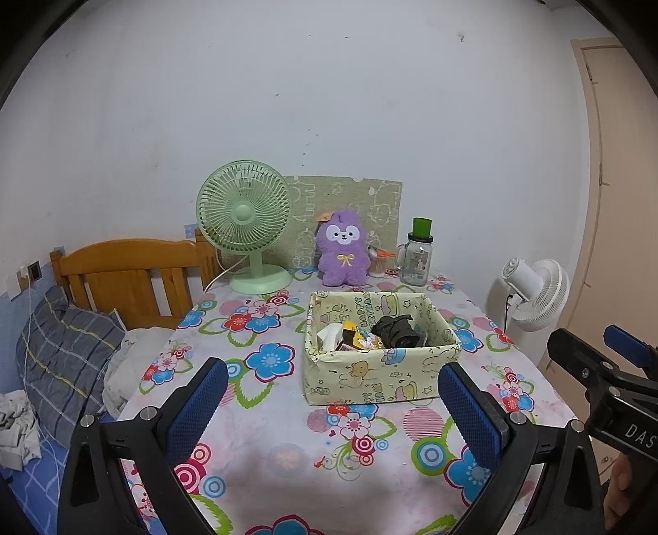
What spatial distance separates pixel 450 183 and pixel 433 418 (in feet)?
2.327

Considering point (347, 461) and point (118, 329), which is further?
point (118, 329)

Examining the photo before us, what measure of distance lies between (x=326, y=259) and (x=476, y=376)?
454 mm

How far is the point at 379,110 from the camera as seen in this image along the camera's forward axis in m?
0.602

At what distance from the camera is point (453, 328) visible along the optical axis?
1.596 ft

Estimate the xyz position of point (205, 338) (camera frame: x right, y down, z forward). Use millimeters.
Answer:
(-239, 97, 431)

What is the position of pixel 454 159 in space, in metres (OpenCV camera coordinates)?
(0.396, -0.415, 0.672)

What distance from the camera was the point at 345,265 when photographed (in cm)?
64.7

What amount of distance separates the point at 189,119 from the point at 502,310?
1.380 metres

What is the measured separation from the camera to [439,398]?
31.6 centimetres

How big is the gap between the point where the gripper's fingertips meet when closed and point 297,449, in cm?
19.6

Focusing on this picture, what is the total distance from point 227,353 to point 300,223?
459 millimetres

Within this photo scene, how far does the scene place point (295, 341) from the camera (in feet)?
1.451

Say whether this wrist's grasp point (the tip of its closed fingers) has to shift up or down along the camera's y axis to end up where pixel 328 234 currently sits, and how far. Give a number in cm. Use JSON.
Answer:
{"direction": "up", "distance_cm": 17.7}

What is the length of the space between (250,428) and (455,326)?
1.440 feet

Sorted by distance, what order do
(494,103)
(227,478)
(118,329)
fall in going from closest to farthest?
1. (227,478)
2. (494,103)
3. (118,329)

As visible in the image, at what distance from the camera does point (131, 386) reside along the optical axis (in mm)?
383

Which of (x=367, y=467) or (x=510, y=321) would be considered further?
(x=510, y=321)

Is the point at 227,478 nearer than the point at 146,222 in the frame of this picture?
Yes

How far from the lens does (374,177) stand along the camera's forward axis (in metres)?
0.692

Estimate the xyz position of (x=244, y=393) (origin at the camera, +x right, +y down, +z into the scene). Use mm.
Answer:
(-124, 150, 322)

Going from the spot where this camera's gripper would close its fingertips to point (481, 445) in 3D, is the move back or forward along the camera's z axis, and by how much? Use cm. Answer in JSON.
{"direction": "back", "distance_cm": 6.8}

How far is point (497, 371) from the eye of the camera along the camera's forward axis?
354 millimetres

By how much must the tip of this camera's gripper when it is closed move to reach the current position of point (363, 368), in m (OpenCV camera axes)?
(0.036, 0.055, 0.142)

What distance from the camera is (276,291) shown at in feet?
2.042

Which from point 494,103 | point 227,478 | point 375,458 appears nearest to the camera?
point 227,478

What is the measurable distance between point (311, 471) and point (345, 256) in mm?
514
